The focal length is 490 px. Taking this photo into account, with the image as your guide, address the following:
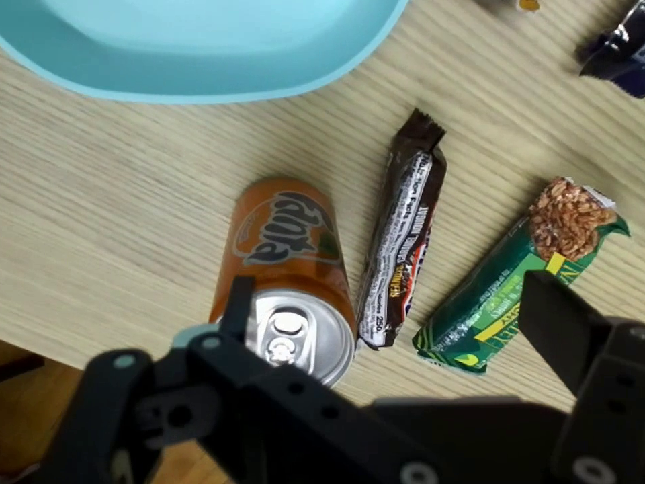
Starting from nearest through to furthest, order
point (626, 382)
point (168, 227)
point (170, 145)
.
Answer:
point (626, 382), point (170, 145), point (168, 227)

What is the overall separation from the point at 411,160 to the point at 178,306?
0.163 meters

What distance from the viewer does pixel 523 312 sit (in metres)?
0.165

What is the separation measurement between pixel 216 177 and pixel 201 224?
0.030m

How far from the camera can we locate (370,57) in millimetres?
232

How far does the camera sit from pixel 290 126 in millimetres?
246

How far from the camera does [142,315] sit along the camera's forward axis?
0.297 meters

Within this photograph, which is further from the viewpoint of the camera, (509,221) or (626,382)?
(509,221)

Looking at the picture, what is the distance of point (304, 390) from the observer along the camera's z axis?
9.2cm

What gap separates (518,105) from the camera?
0.811 ft

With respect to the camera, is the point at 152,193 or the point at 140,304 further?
the point at 140,304

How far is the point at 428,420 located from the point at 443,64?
18.7cm

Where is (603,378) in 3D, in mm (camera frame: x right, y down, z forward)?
(54, 26, 98)

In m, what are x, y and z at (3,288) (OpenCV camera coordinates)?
(-0.190, 0.027, 0.283)

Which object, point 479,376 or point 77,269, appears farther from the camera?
point 479,376

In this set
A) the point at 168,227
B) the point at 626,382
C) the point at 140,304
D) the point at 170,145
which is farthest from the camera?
the point at 140,304

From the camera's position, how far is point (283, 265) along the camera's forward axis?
0.185 m

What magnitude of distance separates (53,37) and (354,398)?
0.895 feet

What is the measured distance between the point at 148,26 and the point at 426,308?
21.5 cm

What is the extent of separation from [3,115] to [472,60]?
0.229 m

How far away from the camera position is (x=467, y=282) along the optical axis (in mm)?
288

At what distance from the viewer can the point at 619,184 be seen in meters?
0.271

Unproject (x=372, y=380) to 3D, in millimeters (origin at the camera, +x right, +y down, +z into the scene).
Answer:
(33, 93, 332)
